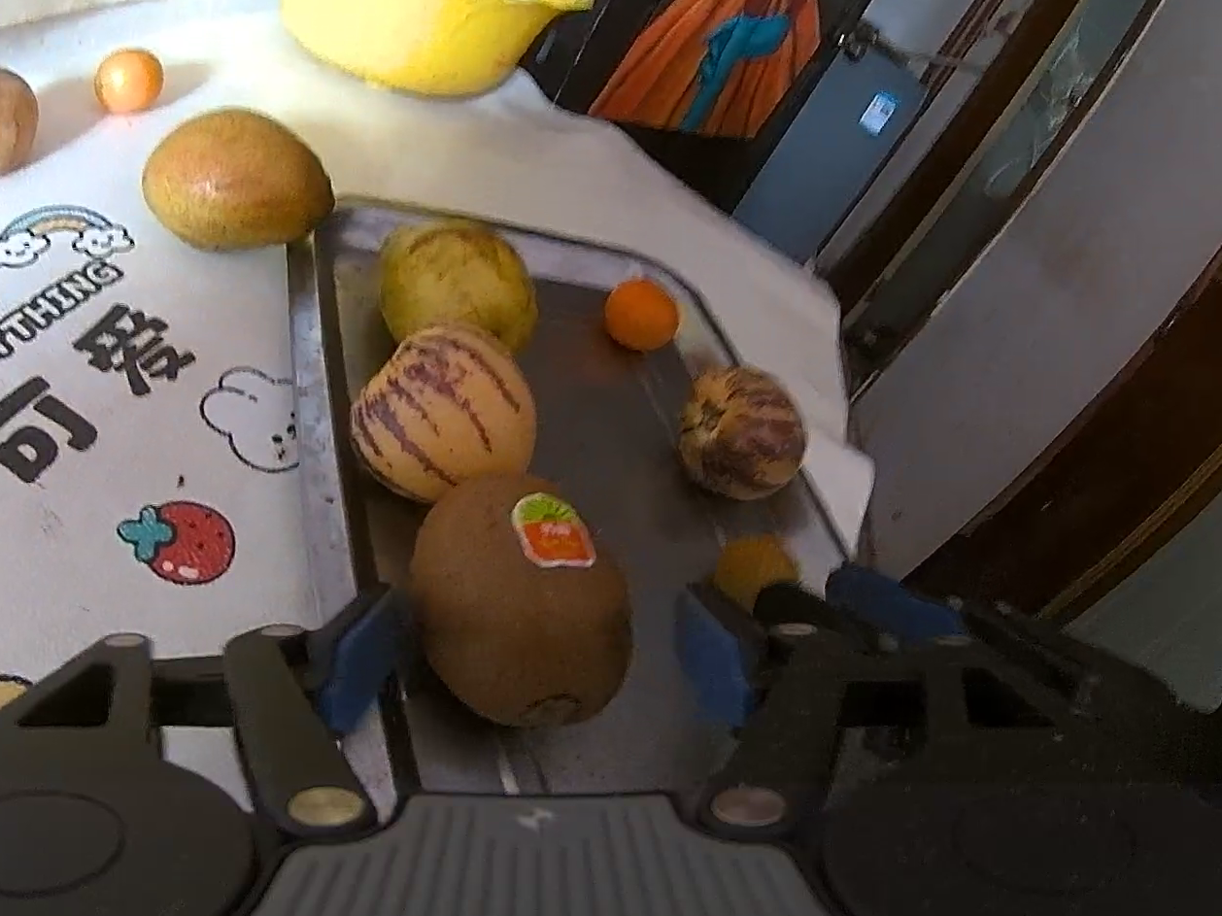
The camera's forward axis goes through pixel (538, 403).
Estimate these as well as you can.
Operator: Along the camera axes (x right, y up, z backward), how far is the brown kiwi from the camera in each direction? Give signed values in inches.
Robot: -0.1, -1.3, -5.1
